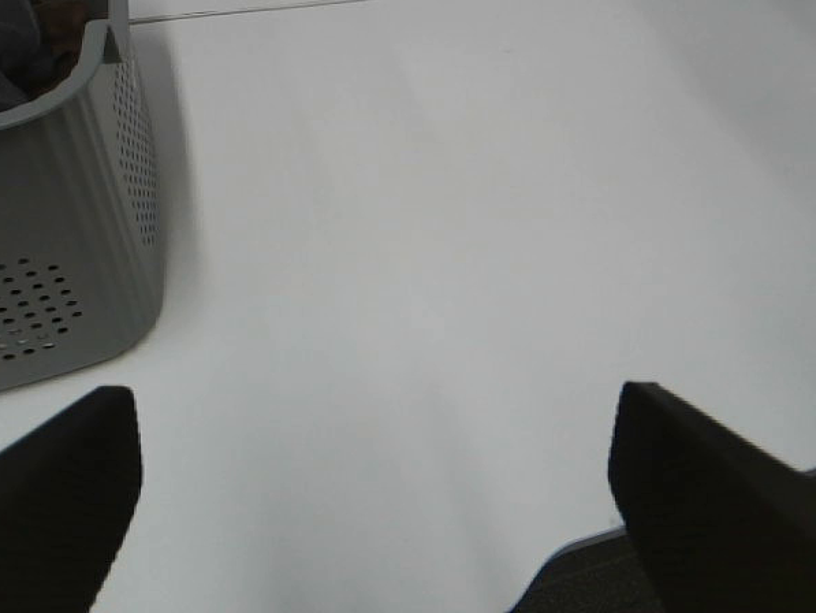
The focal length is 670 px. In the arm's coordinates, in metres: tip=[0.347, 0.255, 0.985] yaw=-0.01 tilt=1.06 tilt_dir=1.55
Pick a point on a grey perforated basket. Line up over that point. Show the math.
Grey perforated basket: at (52, 218)
Spot straight below the gripper: below the picture
Offset right in the picture ≈ -0.144 m
Offset up in the picture ≈ 0.162 m
Picture right, in the arm's axes = (cos(yaw), sin(yaw)) = (cos(-0.01), sin(-0.01)) = (1.000, -0.010)
Picture up, in the arm's axes = (-sin(yaw), cos(yaw)) = (0.010, 1.000)
Move = offset right * picture right + offset up * picture up = -0.144 * (1.000, -0.010) + 0.162 * (0.010, 1.000) = (-0.142, 0.163) m
Target = tip + move = (0.347, 0.255) + (-0.142, 0.163) = (0.205, 0.418) m
Distance to move = sqrt((-0.142)^2 + 0.163^2) = 0.216 m
Lined up before the move (within 0.02 m)? 0.216 >= 0.02, so no
